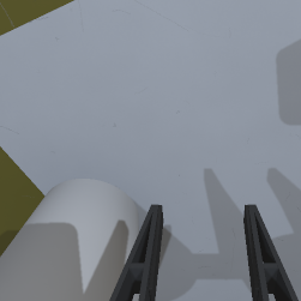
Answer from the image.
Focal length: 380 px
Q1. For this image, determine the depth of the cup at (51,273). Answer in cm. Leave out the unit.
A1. 16.0

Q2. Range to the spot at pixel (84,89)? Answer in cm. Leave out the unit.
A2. 18.5

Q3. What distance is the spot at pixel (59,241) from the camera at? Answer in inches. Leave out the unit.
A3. 6.9

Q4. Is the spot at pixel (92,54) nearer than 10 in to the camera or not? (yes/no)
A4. Yes

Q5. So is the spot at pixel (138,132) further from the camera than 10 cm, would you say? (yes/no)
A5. Yes

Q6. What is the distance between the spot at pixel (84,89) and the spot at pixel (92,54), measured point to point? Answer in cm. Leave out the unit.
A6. 1.9

